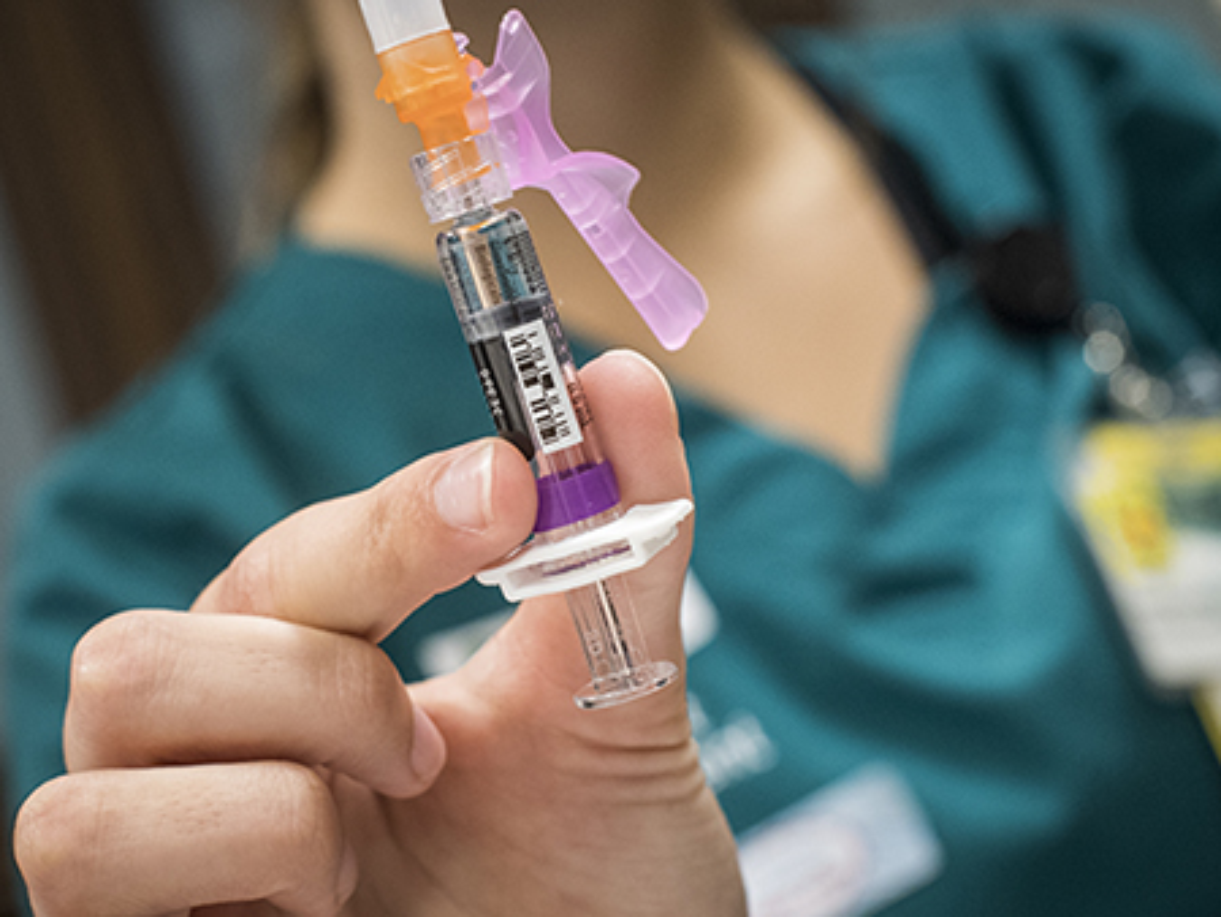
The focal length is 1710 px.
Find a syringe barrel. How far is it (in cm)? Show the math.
Location: (527, 367)
Opposite edges: (470, 215), (584, 527)
Size in the image = √((584 − 470)² + (527 − 215)²) = 332 px
Real size ≈ 3.8 cm
Distance from the camera = focal length × real size / size in the image = 1710 × 3.8 / 332 = 19.6 cm
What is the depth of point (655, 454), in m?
0.20
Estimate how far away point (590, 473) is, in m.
0.20
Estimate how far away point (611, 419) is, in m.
0.20
